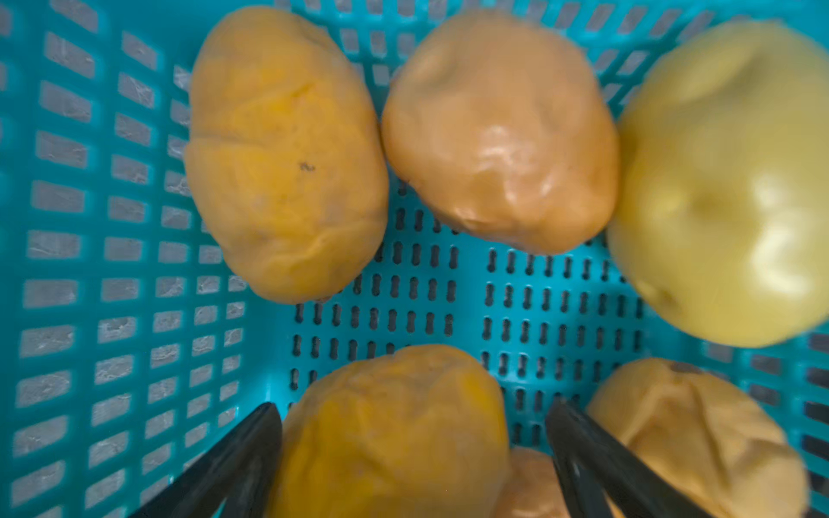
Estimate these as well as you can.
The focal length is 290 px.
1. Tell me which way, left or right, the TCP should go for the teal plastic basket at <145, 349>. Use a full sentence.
To grasp the teal plastic basket at <145, 349>, the jaws have to slide left.
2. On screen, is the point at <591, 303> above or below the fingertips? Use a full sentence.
In the shot, the point at <591, 303> is above the fingertips.
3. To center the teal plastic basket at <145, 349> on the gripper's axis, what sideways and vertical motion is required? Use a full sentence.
The alignment correction needed for the teal plastic basket at <145, 349> in the gripper's own frame is 85mm to the left and 23mm up.
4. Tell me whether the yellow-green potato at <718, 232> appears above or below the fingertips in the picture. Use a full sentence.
In the picture, the yellow-green potato at <718, 232> is above the fingertips.
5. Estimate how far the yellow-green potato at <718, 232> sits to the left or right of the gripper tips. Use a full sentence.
Lining my fingers up with the yellow-green potato at <718, 232> takes a sideways move of 88mm to the right.
